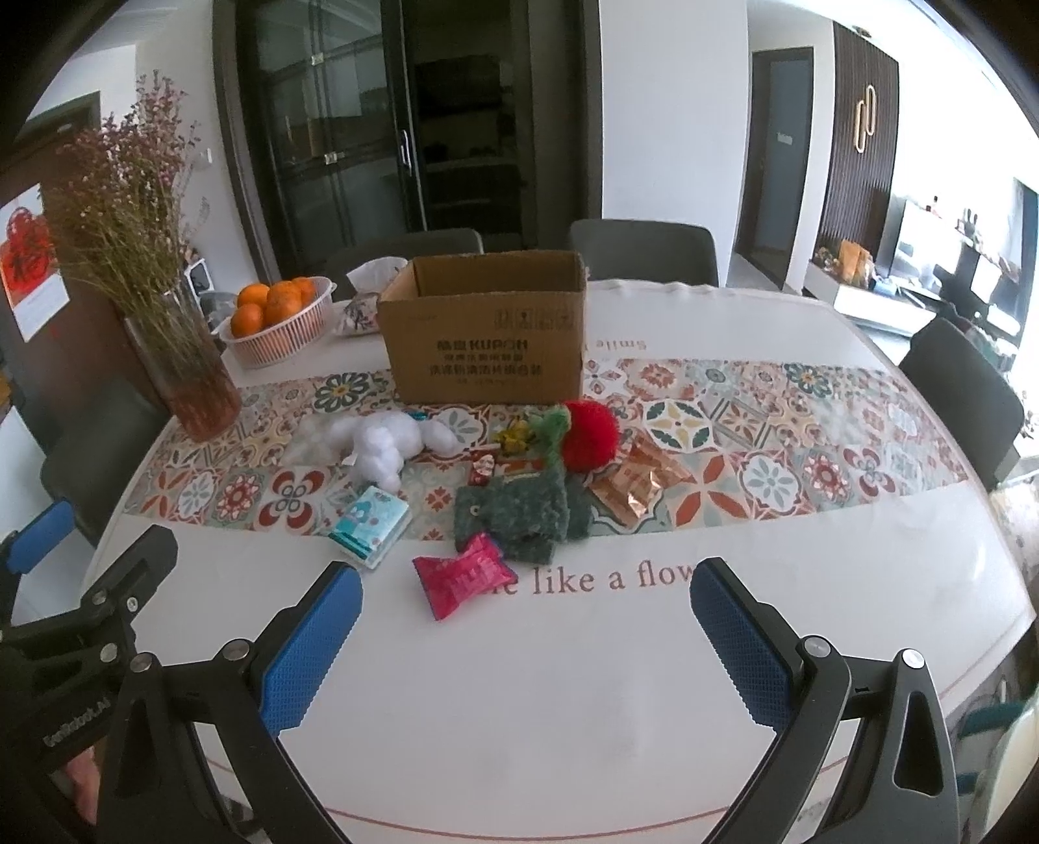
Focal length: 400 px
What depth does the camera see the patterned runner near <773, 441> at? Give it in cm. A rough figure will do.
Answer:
44
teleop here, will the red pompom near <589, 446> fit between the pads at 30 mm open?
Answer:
No
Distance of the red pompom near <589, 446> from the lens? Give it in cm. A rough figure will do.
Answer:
38
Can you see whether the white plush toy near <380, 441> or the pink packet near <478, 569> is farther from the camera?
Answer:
white plush toy
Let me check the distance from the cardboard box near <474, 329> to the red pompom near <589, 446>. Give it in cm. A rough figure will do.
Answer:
18
